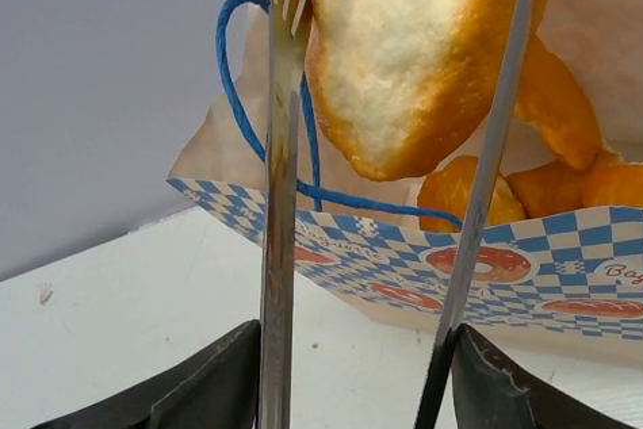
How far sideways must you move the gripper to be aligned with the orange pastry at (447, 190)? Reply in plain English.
The sideways correction needed to align the end effector with the orange pastry at (447, 190) is 2.1 in to the right.
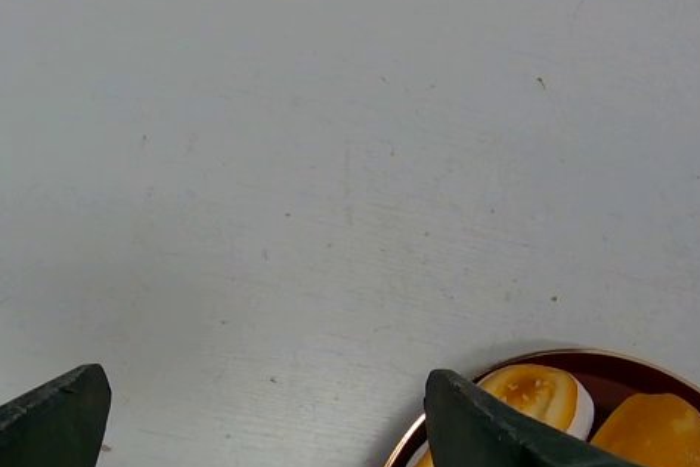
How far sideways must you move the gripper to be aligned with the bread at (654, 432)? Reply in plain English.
The sideways correction needed to align the end effector with the bread at (654, 432) is 7.8 in to the right.
